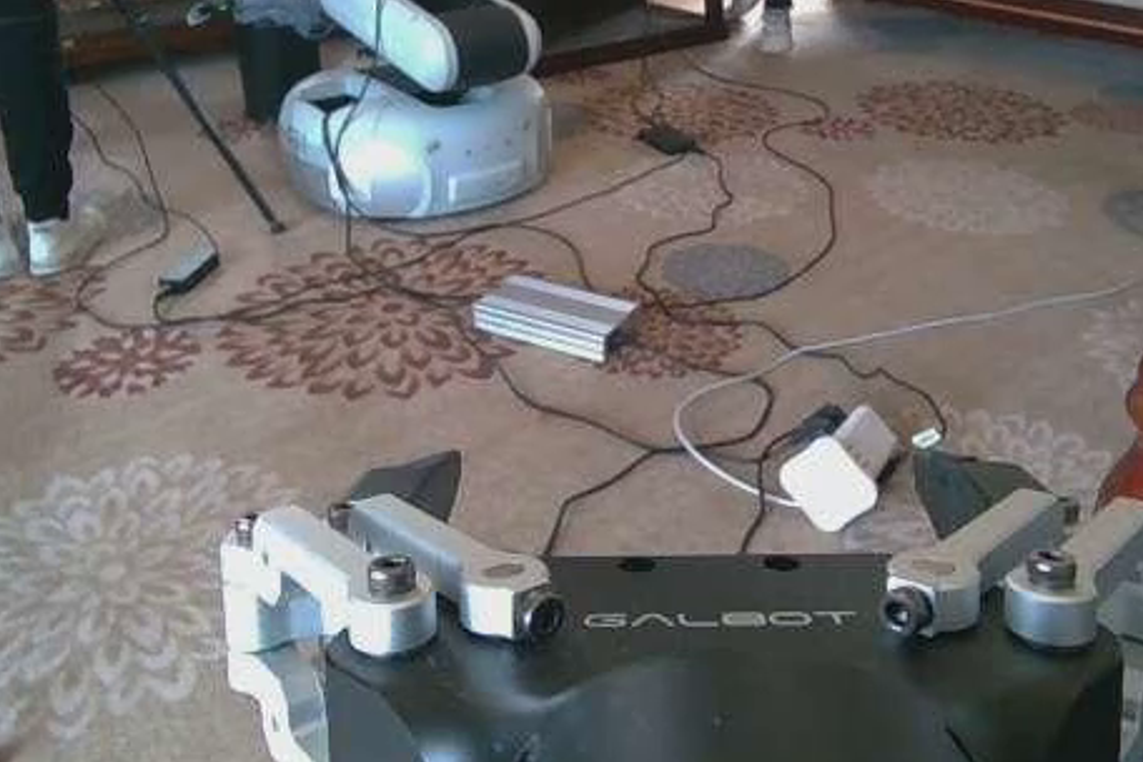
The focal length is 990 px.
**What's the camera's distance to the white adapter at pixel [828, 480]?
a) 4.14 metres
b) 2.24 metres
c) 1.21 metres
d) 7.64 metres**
c

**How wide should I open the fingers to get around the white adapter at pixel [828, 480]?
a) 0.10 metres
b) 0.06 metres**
a

